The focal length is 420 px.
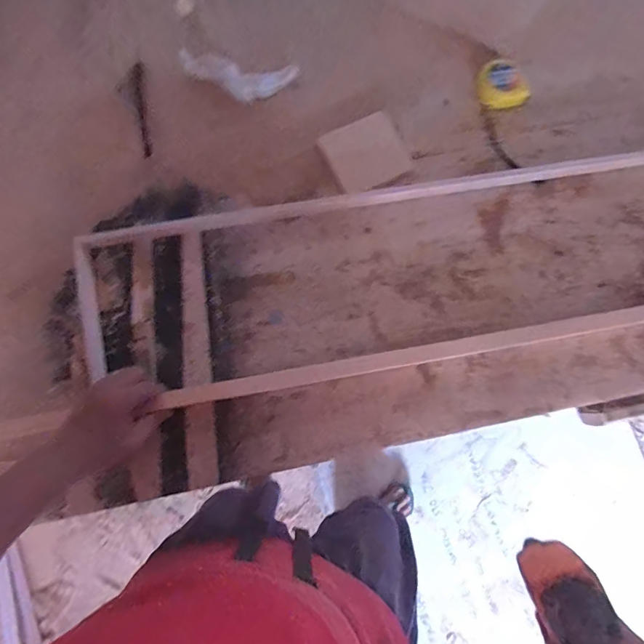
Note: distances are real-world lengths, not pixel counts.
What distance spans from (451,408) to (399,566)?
0.956 ft

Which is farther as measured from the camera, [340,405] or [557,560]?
[340,405]

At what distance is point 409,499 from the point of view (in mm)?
1228

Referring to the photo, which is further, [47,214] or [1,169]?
[47,214]

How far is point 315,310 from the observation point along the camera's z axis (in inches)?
22.98

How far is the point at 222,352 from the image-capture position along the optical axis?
1.887ft

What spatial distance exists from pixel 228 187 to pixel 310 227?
14.1 cm

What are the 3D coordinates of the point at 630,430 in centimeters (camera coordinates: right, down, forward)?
(92.6, 32.6, 127.2)

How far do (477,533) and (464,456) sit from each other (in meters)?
0.212

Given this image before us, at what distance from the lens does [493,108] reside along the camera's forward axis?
0.621m

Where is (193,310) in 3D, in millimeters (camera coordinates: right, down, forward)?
(-177, -16, 586)

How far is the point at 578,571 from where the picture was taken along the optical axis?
14.74 inches

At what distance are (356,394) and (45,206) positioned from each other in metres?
0.764

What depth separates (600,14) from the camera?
23.57 inches

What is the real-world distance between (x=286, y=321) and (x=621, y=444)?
4.047 feet

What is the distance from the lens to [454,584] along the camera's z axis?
1199mm

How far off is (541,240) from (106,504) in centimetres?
67.3

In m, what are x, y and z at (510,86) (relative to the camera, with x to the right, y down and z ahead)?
(0.269, -0.336, 0.604)

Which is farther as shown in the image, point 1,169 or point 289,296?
point 1,169

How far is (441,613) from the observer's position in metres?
1.180

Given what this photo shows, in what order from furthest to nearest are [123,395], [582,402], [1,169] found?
[1,169], [582,402], [123,395]

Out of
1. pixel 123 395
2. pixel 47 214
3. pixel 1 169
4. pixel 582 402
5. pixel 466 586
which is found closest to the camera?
pixel 123 395

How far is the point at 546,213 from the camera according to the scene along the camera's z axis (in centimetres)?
60.3
